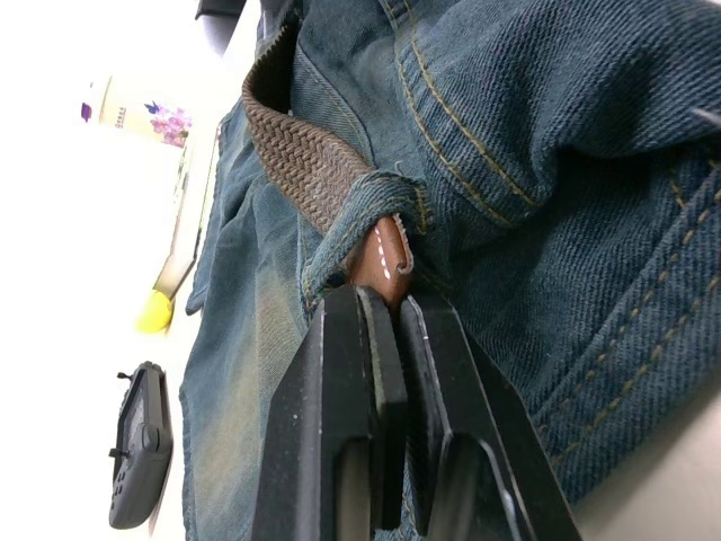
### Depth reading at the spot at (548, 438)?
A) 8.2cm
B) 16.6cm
A) 8.2cm

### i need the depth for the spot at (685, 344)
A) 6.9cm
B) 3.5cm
A) 6.9cm

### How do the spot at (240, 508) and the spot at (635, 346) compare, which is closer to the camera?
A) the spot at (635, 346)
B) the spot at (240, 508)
A) the spot at (635, 346)

